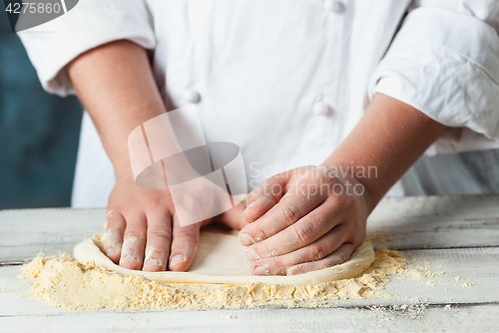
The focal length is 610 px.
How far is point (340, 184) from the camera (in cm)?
54.2
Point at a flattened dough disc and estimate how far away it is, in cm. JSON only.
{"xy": [230, 262], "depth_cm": 54.4}
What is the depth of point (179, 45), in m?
0.67
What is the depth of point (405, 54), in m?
0.61
